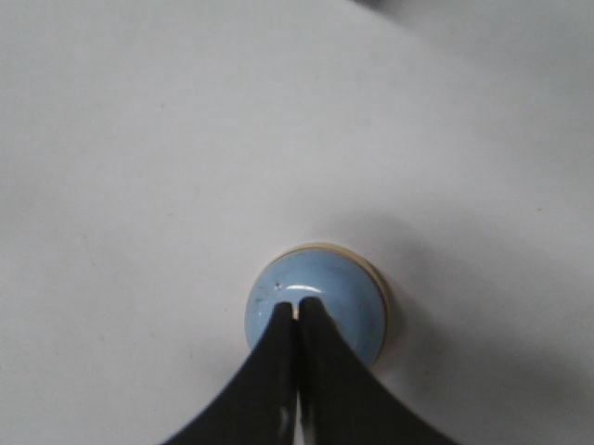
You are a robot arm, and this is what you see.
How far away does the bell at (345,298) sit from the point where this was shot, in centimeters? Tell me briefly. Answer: Measured from the camera, the bell at (345,298) is 17.7 centimeters away.
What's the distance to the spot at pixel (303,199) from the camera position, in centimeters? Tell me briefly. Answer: The spot at pixel (303,199) sits 21.5 centimeters from the camera.
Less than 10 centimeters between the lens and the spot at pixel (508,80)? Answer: Nope.
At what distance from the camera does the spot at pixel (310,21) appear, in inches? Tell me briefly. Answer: The spot at pixel (310,21) sits 8.5 inches from the camera.
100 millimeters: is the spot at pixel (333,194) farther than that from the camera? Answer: Yep.
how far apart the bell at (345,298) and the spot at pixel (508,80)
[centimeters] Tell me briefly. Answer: Straight-line distance, the bell at (345,298) to the spot at pixel (508,80): 12.0 centimeters.
